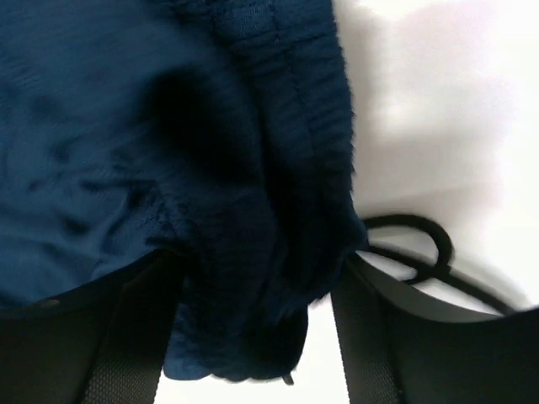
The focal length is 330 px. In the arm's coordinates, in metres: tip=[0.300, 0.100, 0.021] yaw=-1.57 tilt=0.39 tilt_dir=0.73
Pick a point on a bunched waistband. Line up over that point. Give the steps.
Bunched waistband: at (279, 168)
Going straight down, the gripper lands at: (255, 243)
Offset right in the image ≈ 0.012 m
Offset up in the image ≈ 0.044 m
Image right, in the arm's axes = (cos(yaw), sin(yaw)) = (cos(-1.57), sin(-1.57)) = (0.001, -1.000)
Image up, in the arm's axes = (-sin(yaw), cos(yaw)) = (1.000, 0.001)
Move = offset right * image right + offset up * image up = 0.012 * (0.001, -1.000) + 0.044 * (1.000, 0.001) = (0.044, -0.012) m
Goal = tip + move = (0.300, 0.100) + (0.044, -0.012) = (0.344, 0.088) m
Distance to move = sqrt(0.044^2 + (-0.012)^2) = 0.046 m
Lined up to begin with (within 0.02 m)? 0.046 >= 0.02, so no
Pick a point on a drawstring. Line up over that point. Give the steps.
Drawstring: at (443, 243)
Going straight down, the gripper lands at: (255, 243)
Offset right in the image ≈ 0.078 m
Offset up in the image ≈ 0.009 m
Image right, in the arm's axes = (cos(yaw), sin(yaw)) = (cos(-1.57), sin(-1.57)) = (0.001, -1.000)
Image up, in the arm's axes = (-sin(yaw), cos(yaw)) = (1.000, 0.001)
Move = offset right * image right + offset up * image up = 0.078 * (0.001, -1.000) + 0.009 * (1.000, 0.001) = (0.009, -0.078) m
Goal = tip + move = (0.300, 0.100) + (0.009, -0.078) = (0.309, 0.022) m
Distance to move = sqrt(0.009^2 + (-0.078)^2) = 0.079 m
Lined up to begin with (within 0.02 m)? 0.079 >= 0.02, so no
